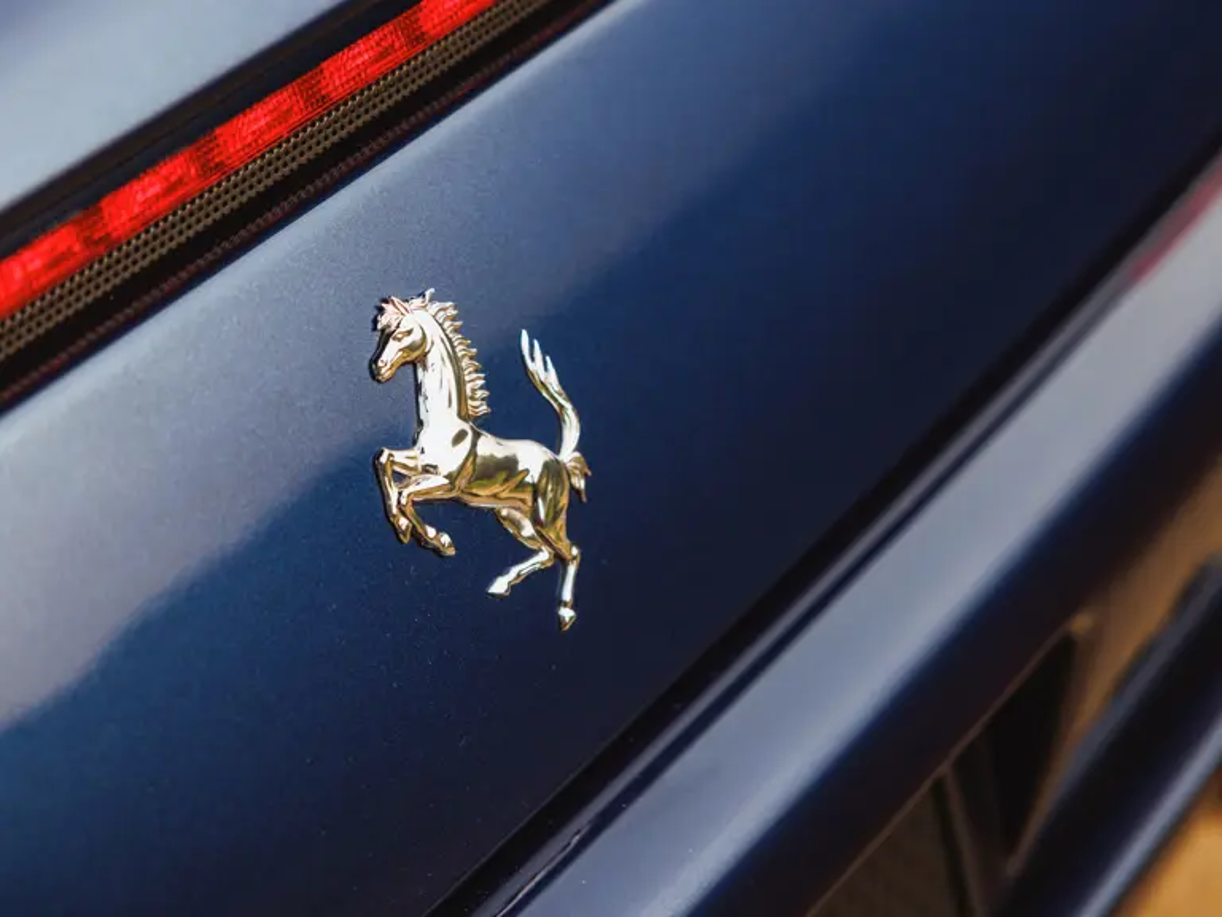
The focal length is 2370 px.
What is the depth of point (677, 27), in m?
0.600
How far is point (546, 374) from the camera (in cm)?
57.3
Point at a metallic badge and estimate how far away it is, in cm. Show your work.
Location: (474, 449)
Edge pixels: (389, 300), (576, 615)
Size in the image = √((576 - 389)² + (615 - 300)²) = 366 px
Actual size ≈ 8.6 cm
Depth = focal length · actual size / size in the image = 2370 · 8.6 / 366 = 55.7 cm
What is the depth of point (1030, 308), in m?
0.692
